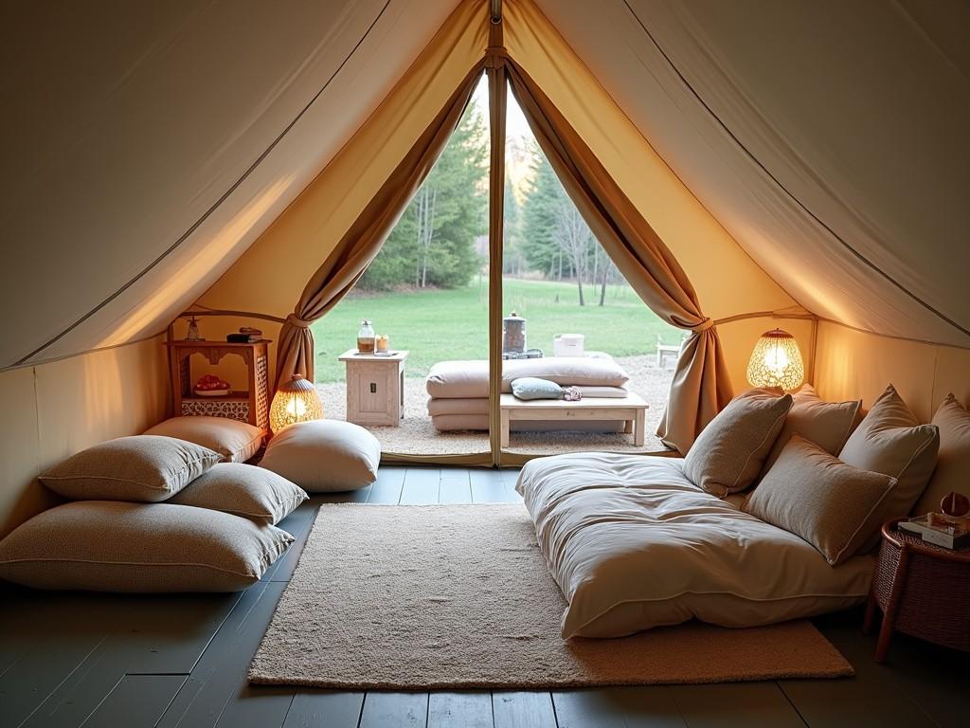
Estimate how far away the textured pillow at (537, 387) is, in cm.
525.4
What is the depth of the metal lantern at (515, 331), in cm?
631.6
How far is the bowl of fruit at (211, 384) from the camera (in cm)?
471.5
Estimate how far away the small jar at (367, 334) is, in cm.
570.3
